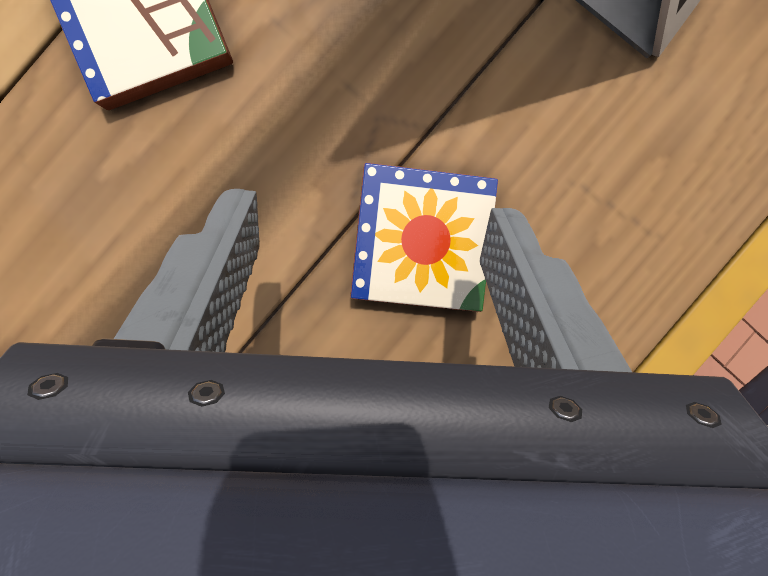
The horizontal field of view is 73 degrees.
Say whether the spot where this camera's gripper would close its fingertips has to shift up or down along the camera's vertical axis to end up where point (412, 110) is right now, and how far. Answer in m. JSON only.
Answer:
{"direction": "up", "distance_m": 0.056}

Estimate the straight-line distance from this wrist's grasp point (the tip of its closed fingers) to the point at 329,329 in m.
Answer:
0.071

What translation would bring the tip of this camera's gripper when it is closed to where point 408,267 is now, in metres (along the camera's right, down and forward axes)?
(0.013, 0.011, 0.046)

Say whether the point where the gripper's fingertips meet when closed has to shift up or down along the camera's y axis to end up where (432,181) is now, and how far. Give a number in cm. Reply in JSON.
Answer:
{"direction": "up", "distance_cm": 2.4}

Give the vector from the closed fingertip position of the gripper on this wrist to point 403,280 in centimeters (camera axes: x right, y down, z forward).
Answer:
(1.1, 1.6, 4.6)

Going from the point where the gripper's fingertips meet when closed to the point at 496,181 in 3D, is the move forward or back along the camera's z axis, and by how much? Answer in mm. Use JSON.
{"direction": "forward", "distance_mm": 46}

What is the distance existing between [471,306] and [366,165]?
0.071 meters

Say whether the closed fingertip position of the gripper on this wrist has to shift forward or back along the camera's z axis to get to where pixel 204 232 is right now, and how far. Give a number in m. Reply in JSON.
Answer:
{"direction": "back", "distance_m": 0.033}

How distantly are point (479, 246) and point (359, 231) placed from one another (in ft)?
0.162

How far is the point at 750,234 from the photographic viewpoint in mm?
230

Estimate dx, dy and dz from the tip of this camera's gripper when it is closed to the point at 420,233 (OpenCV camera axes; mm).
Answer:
(18, -3, 46)

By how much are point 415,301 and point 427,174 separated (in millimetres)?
51

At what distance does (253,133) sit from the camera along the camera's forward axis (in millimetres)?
214

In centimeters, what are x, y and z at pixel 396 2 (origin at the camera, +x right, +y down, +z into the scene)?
(0.5, -11.9, 21.4)

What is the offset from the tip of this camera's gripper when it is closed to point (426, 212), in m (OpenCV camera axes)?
(0.021, -0.011, 0.045)

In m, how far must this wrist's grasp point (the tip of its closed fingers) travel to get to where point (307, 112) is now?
0.080

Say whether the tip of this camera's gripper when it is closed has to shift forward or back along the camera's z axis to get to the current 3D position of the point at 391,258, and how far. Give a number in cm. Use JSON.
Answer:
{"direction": "forward", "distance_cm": 4.6}

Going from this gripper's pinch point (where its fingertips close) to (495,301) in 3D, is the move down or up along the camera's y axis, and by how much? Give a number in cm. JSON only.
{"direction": "down", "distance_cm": 2.3}

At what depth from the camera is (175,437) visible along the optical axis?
0.064 meters

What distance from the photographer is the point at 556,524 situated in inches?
2.28
